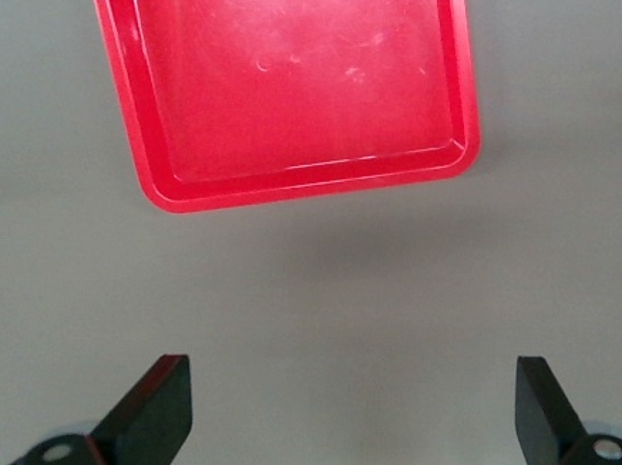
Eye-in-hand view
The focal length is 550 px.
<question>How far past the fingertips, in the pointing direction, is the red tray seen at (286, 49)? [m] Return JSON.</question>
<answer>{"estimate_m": 0.374}</answer>
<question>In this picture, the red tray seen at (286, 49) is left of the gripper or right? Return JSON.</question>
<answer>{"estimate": "left"}</answer>
